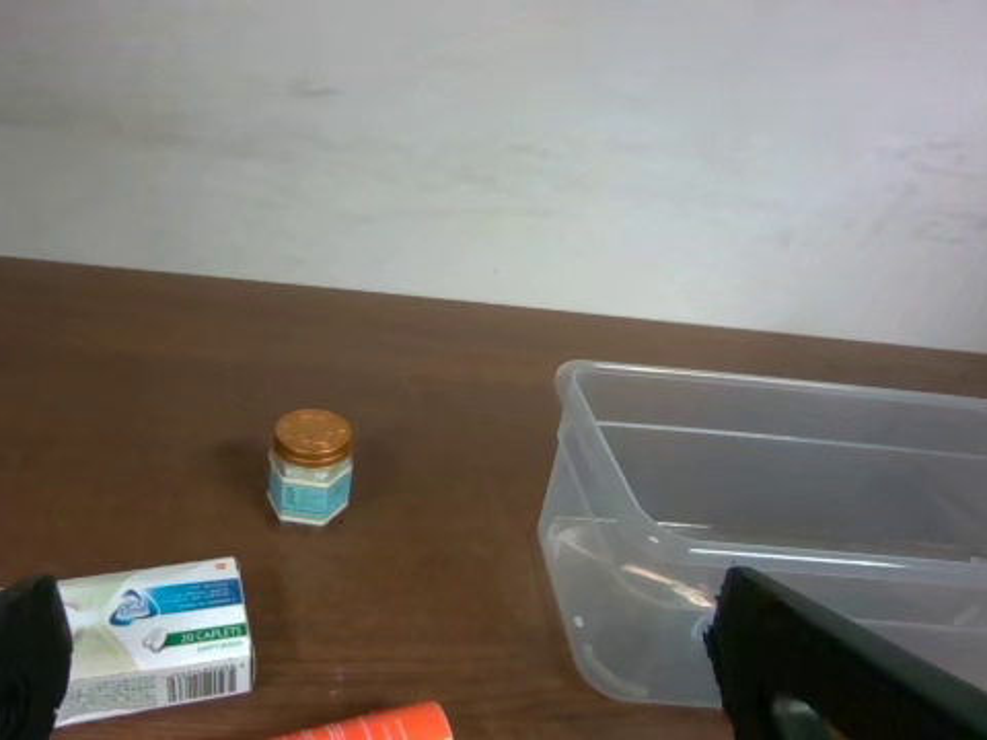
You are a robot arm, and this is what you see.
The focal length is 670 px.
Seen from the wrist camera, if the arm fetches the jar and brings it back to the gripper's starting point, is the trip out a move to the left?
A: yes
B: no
A

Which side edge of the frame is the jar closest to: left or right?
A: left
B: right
A

